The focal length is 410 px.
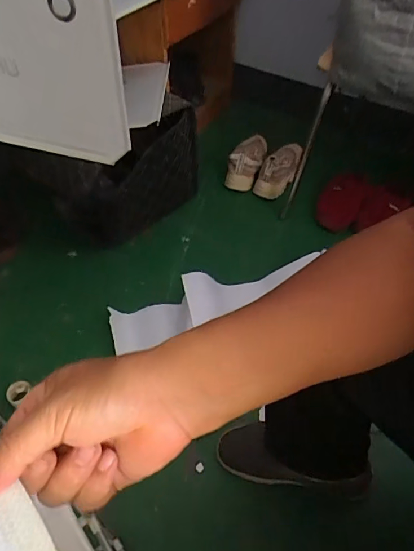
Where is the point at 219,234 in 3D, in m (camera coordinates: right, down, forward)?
(0.040, -0.129, 1.296)

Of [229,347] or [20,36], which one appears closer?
[229,347]

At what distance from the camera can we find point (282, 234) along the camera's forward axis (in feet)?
4.256

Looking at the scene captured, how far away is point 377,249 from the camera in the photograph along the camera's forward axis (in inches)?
12.82

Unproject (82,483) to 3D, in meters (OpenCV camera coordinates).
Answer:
(-0.077, 0.128, 0.254)

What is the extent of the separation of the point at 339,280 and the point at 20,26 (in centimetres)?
41.5

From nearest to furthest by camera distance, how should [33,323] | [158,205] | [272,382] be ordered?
[272,382]
[33,323]
[158,205]

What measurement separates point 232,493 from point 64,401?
57.7cm

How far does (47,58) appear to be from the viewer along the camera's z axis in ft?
1.479

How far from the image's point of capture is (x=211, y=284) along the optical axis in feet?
3.154

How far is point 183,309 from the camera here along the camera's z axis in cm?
100.0

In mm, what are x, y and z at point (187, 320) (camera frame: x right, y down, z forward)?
(-47, 109, 1006)

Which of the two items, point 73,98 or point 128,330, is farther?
point 128,330

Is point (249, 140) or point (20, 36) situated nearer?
point (20, 36)

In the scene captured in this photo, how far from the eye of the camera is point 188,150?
112.9cm

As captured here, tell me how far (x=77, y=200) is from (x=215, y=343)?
2.820 feet

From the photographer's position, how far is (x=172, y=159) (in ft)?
3.585

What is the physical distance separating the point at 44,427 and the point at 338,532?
0.618m

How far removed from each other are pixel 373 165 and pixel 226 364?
1062 millimetres

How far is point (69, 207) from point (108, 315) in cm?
30.0

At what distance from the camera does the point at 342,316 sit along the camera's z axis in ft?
0.996

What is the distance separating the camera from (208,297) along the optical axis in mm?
967

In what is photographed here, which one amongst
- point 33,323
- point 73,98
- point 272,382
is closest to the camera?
point 272,382
